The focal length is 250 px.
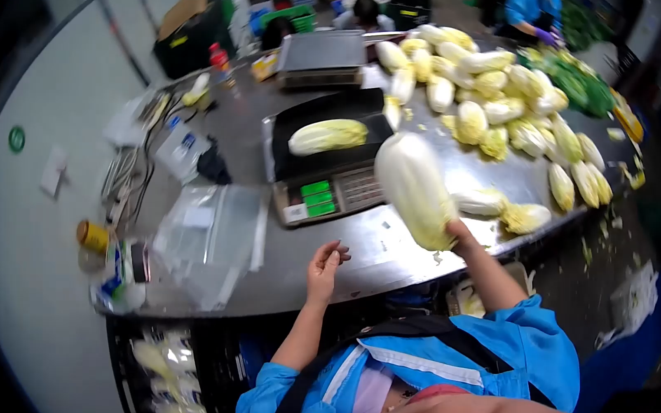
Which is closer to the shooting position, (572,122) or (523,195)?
(523,195)

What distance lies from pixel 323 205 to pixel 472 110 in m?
0.607

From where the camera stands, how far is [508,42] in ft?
3.893

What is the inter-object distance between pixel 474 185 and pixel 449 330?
22.03 inches

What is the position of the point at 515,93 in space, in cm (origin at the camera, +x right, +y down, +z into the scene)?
(68.5, -41.4, 68.8)

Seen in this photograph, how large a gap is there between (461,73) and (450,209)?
0.753 metres

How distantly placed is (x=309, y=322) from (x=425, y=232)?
0.814 ft

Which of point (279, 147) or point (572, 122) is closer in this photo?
point (279, 147)

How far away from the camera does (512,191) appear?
0.706 metres

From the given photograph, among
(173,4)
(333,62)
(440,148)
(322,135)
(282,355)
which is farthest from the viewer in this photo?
(173,4)

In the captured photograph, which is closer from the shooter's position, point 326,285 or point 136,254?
point 326,285

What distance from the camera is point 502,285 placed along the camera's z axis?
34.0cm

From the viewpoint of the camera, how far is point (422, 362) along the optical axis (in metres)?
0.210

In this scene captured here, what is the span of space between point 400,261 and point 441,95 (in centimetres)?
61.7

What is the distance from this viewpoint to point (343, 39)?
865 millimetres

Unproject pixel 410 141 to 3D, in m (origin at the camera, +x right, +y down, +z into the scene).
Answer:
(0.112, -0.090, 0.335)

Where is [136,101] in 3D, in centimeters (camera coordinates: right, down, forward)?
(-109.2, -53.3, 100.3)

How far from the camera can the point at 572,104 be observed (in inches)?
32.65

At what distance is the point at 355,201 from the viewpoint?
2.304 ft

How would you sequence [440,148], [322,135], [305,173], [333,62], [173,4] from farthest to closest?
[173,4] → [333,62] → [440,148] → [305,173] → [322,135]

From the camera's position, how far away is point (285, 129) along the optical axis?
75.8 cm

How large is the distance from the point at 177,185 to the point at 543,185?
4.508ft

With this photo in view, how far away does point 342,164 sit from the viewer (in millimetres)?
706
